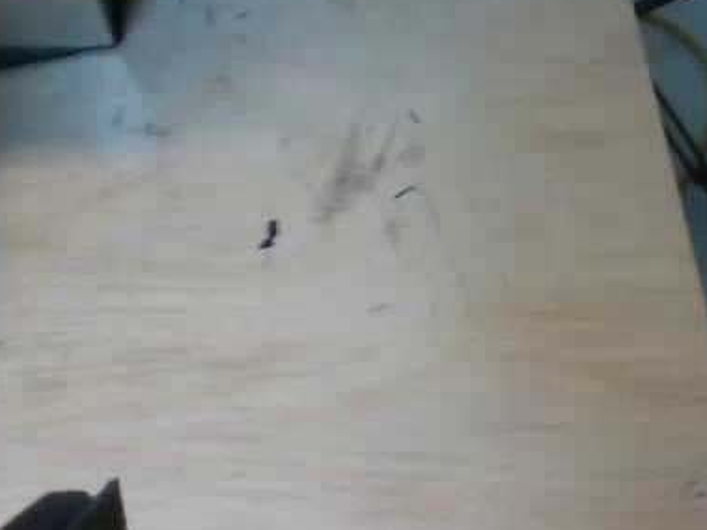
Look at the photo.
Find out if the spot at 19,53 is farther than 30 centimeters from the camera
Yep
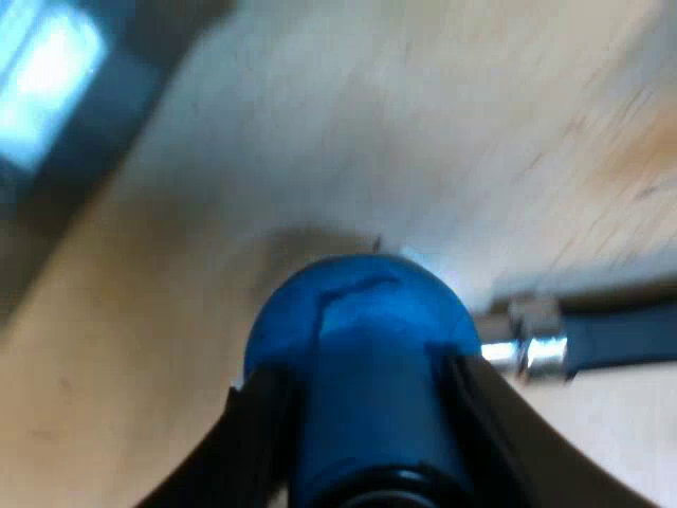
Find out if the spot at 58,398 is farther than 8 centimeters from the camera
Yep
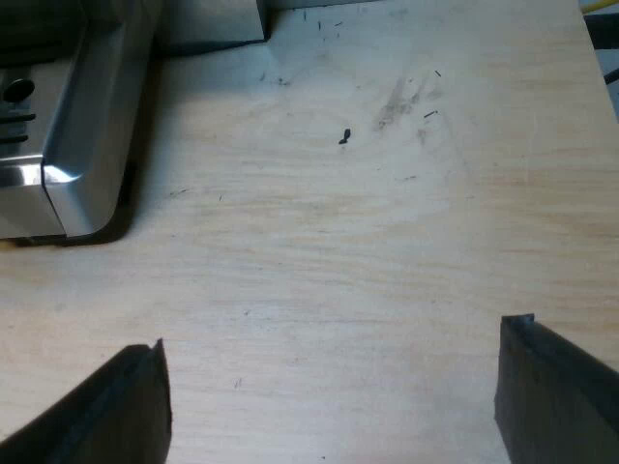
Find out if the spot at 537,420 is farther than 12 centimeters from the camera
Nope
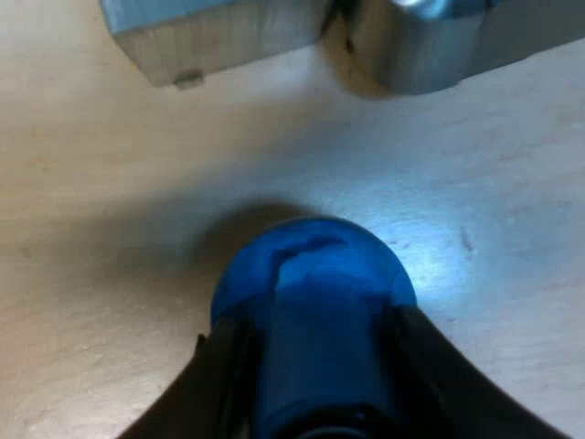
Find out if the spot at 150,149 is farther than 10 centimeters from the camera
Yep
